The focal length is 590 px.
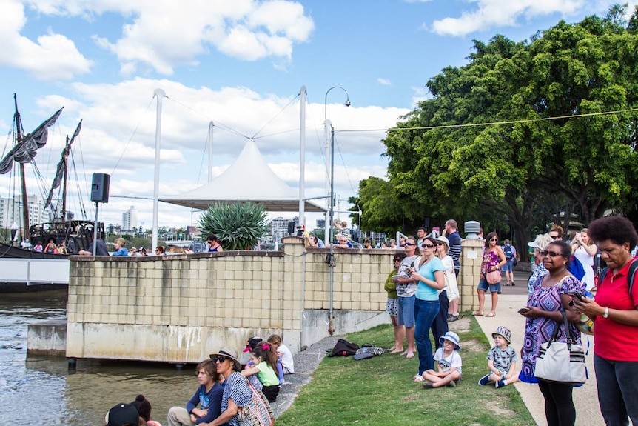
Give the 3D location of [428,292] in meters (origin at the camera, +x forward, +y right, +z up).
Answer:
(7.51, 1.40, -1.02)

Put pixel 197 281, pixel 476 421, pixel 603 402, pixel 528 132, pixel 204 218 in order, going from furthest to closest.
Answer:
pixel 528 132 → pixel 204 218 → pixel 197 281 → pixel 476 421 → pixel 603 402

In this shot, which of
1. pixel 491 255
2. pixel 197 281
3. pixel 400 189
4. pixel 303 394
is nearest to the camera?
pixel 303 394

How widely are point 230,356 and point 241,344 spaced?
7789 millimetres

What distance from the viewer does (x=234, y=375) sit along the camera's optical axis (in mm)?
6133

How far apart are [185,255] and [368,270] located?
14.7 feet

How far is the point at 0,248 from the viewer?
36.1 m

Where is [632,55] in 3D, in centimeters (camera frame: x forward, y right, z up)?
(2438, 1305, 653)

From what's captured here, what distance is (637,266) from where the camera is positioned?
382 centimetres

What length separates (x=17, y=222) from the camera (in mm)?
51312

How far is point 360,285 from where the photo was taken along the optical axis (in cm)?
1379

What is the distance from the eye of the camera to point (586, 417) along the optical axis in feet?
18.9

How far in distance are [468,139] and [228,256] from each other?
17.5m

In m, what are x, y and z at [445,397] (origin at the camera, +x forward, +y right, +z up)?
(6.76, 1.47, -2.13)

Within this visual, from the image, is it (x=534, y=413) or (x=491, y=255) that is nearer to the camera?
(x=534, y=413)

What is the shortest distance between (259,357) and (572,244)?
4.82 m

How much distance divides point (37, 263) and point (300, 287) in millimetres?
11373

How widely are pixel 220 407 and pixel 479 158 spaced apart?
2299cm

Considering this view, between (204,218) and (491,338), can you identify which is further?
(204,218)

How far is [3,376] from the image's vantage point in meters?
13.3

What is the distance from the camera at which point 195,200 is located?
22938 mm

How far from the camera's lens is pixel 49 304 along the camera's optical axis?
28.9 meters
